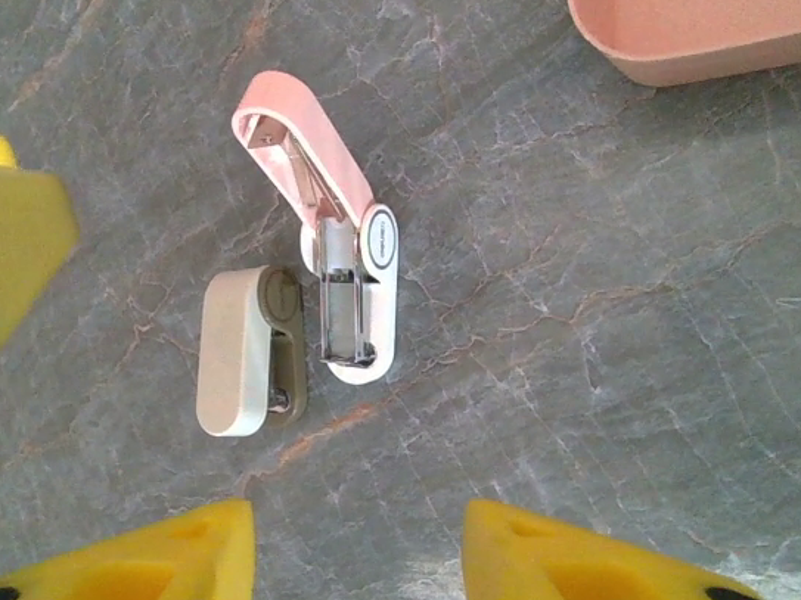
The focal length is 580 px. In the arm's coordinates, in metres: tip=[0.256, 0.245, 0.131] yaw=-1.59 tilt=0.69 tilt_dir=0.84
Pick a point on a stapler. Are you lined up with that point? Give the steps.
Stapler: at (348, 279)
Going straight down, the gripper lands at: (542, 409)
Offset right in the image ≈ -0.063 m
Offset up in the image ≈ 0.044 m
Image right, in the arm's axes = (cos(yaw), sin(yaw)) = (cos(-1.59), sin(-1.59)) = (-0.019, -1.000)
Image up, in the arm's axes = (-sin(yaw), cos(yaw)) = (1.000, -0.019)
Move = offset right × image right + offset up × image up = -0.063 × (-0.019, -1.000) + 0.044 × (1.000, -0.019) = (0.045, 0.062) m
Goal = tip + move = (0.256, 0.245) + (0.045, 0.062) = (0.301, 0.307) m
Distance to move = √(0.045² + 0.062²) = 0.077 m
Lined up (within 0.02 m)? 0.077 ≥ 0.02, so no
